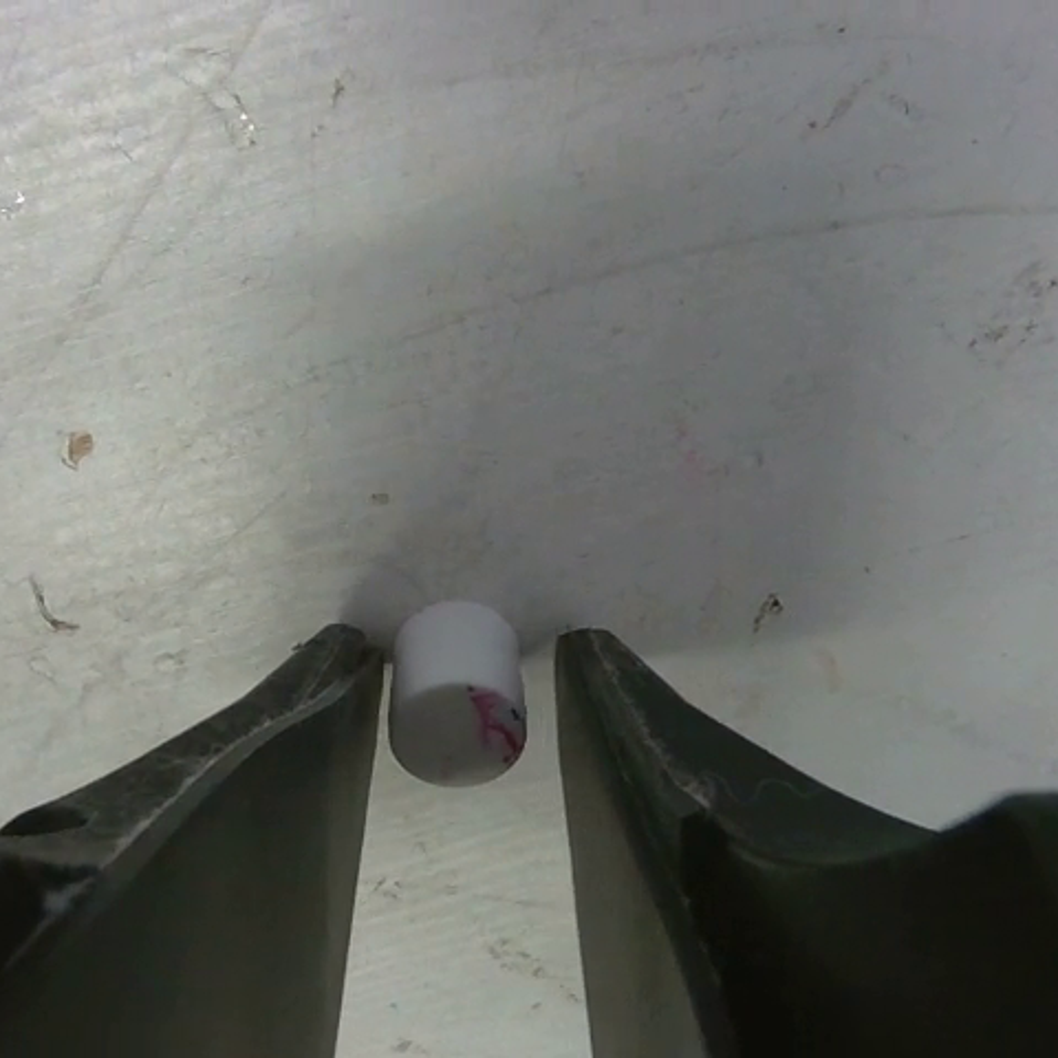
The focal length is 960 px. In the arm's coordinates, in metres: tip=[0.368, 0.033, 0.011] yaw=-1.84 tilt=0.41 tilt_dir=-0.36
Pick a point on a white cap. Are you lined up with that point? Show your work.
White cap: at (459, 715)
Going straight down, the gripper lands at: (462, 644)
Offset right in the picture ≈ -0.001 m
Offset up in the picture ≈ 0.000 m
Picture right, in the arm's axes = (cos(yaw), sin(yaw)) = (cos(-1.84), sin(-1.84)) = (-0.266, -0.964)
Picture up, in the arm's axes = (-sin(yaw), cos(yaw)) = (0.964, -0.266)
Move = offset right × picture right + offset up × picture up = -0.001 × (-0.266, -0.964) + 0.000 × (0.964, -0.266) = (0.000, 0.001) m
Target = tip + move = (0.368, 0.033) + (0.000, 0.001) = (0.368, 0.034) m
Distance to move = √(0.000² + 0.001²) = 0.001 m
Lined up (within 0.02 m)? 0.001 < 0.02, so yes
